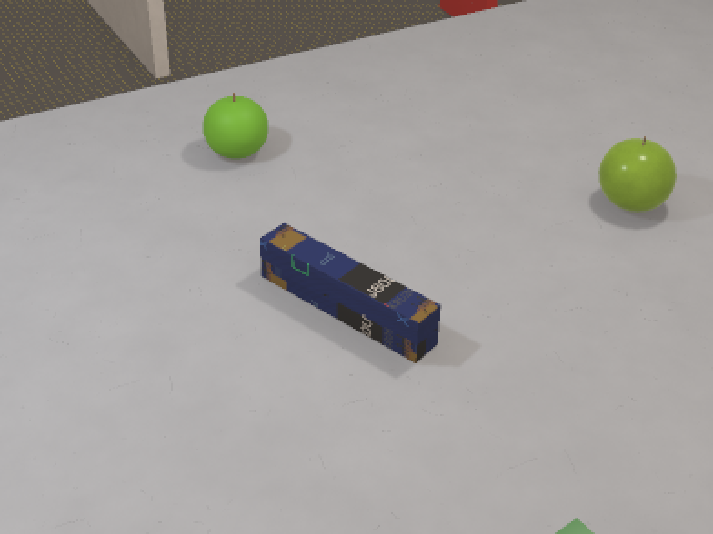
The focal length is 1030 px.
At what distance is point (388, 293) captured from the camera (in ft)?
3.02

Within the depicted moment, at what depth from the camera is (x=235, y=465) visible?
0.83 m

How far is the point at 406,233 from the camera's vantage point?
1071 mm

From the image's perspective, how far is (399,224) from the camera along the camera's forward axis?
108.3 centimetres

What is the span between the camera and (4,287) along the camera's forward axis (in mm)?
994

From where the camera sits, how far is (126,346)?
3.062 feet

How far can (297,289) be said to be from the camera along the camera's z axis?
3.221 ft

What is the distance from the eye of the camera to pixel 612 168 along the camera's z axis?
107.3 cm

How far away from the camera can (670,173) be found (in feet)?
3.50
